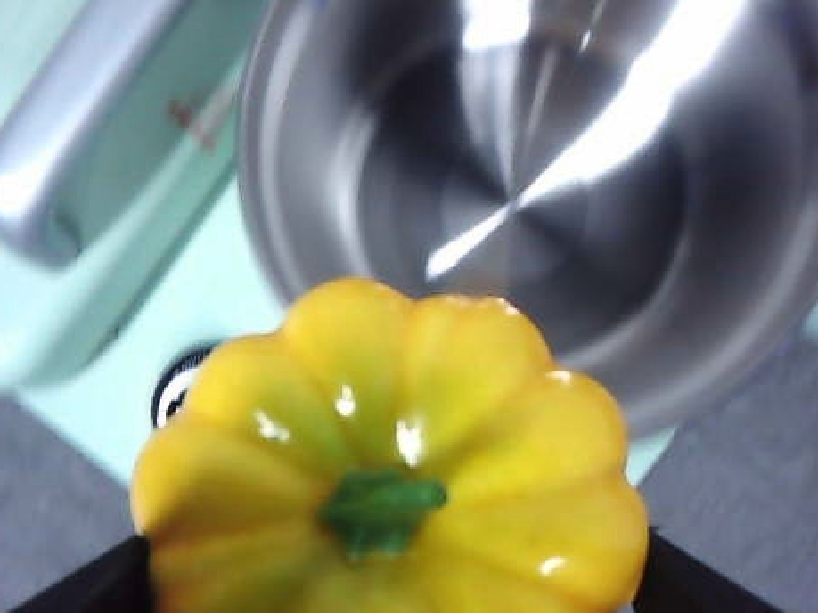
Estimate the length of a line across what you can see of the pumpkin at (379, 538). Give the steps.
Actual size ≈ 6.6 cm
Endpoints: (148, 538), (646, 538)
Size in pixels = 646 - 148 = 498 px
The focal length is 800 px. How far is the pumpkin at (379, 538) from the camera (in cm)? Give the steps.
Distance from the camera = focal length · actual size / size in pixels = 800 · 6.6 / 498 = 10.6 cm
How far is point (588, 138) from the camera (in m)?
0.259
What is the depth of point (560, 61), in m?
0.250
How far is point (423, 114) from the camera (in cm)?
25.9
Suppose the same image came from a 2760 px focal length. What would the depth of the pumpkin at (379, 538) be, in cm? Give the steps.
Distance from the camera = focal length · actual size / size in pixels = 2760 · 6.6 / 498 = 36.6 cm
